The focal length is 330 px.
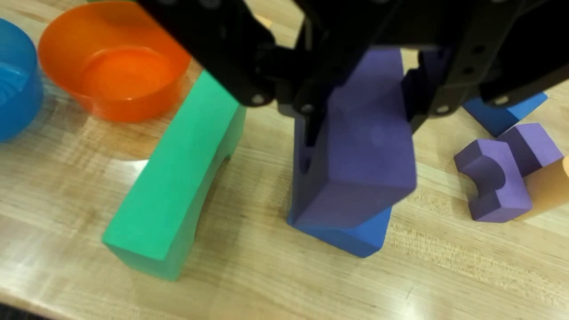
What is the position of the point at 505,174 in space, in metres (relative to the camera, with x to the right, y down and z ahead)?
(0.220, 0.013, 0.329)

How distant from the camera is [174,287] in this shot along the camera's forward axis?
25.8cm

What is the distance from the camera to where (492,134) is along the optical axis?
0.40 metres

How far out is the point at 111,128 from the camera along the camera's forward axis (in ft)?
1.05

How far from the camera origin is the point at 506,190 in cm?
32.1

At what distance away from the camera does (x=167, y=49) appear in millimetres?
362

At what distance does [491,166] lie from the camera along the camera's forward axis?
1.120ft

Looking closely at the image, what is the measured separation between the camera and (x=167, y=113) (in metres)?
0.34

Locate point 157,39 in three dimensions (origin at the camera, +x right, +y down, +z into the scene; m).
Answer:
(-0.144, -0.136, 0.363)

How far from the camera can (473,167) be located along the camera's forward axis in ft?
1.17
